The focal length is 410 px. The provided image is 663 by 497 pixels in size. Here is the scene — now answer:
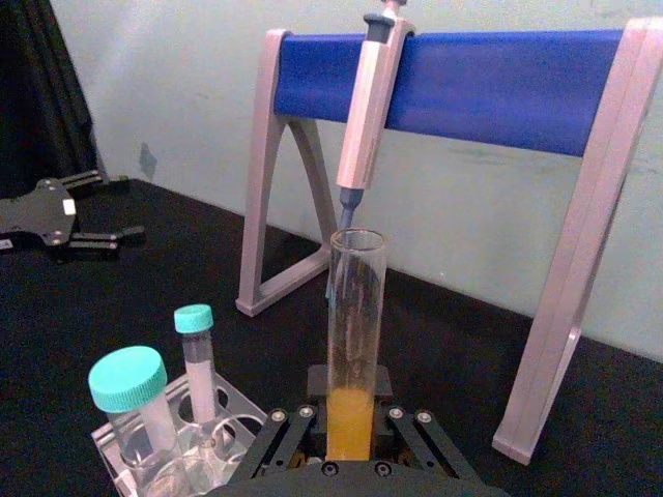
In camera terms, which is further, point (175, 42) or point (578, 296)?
point (175, 42)

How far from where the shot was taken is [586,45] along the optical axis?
0.22m

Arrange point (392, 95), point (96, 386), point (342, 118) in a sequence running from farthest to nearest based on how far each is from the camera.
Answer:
point (342, 118)
point (392, 95)
point (96, 386)

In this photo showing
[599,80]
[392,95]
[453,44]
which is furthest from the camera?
[392,95]

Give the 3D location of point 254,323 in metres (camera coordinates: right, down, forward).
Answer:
(-0.078, 0.078, 0.428)

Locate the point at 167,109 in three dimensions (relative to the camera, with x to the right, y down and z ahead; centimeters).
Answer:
(-28.1, -24.4, 70.7)

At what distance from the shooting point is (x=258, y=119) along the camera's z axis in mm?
382

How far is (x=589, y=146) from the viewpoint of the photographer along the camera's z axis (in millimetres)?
226

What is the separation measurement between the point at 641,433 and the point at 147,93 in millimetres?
814

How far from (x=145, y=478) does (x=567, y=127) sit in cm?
30.9

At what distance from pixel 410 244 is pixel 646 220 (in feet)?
0.75

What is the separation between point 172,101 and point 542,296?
2.135 feet

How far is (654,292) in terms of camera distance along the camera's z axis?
34.8 cm

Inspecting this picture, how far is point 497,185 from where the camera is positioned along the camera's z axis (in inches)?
15.74

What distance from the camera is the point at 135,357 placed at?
20.8cm

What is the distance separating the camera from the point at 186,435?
23.8cm

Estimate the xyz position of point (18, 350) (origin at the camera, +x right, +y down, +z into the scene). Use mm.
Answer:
(-303, 99, 394)

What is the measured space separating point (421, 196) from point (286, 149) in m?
0.21

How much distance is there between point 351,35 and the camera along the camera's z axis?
1.043ft

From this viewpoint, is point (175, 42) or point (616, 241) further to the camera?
point (175, 42)

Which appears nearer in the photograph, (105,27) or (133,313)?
(133,313)

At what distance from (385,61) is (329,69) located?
0.07 meters

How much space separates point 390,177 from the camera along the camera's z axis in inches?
18.66
